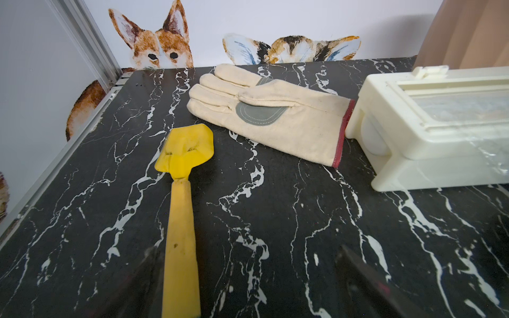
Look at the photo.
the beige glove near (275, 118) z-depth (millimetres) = 253
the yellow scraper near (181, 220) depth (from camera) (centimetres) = 14.6
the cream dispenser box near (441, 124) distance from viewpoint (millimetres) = 133
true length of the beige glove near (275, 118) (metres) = 0.231
